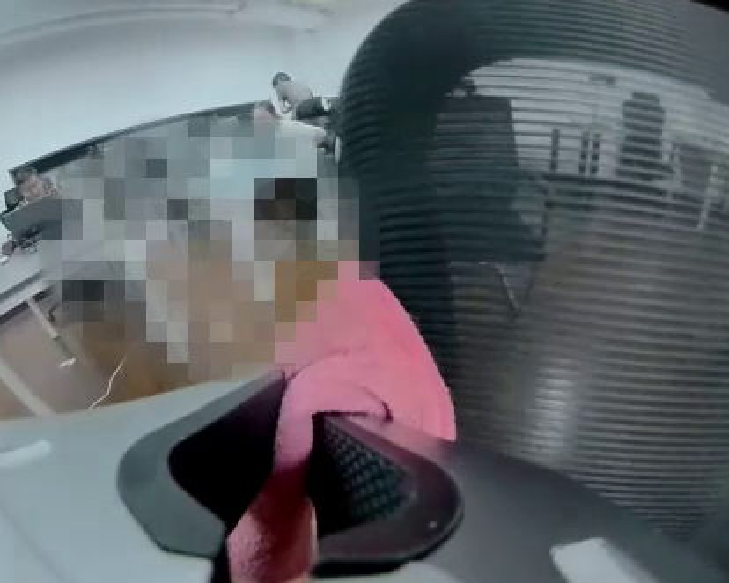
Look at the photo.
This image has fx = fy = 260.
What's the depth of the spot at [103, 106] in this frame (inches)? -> It's about 56.8 inches away.
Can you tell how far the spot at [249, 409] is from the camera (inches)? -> That's 3.2 inches.
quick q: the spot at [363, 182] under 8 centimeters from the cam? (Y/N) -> N.
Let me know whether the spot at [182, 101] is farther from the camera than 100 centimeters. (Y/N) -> Y.
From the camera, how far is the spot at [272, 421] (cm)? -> Roughly 9.7 centimeters from the viewpoint.
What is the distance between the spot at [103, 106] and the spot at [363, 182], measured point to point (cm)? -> approx 343.1 centimeters
